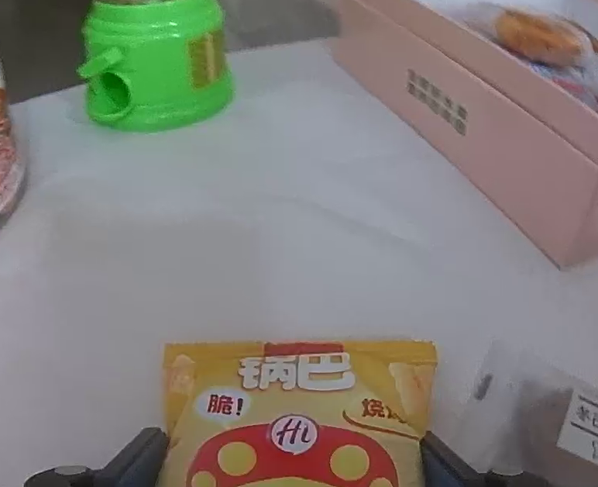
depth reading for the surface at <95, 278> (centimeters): 21
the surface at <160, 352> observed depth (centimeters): 18
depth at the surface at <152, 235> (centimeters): 23
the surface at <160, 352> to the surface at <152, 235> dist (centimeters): 6
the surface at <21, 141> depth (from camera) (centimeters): 28
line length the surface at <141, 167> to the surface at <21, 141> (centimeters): 8
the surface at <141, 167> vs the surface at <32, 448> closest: surface at <32, 448>
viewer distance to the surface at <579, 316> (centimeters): 20
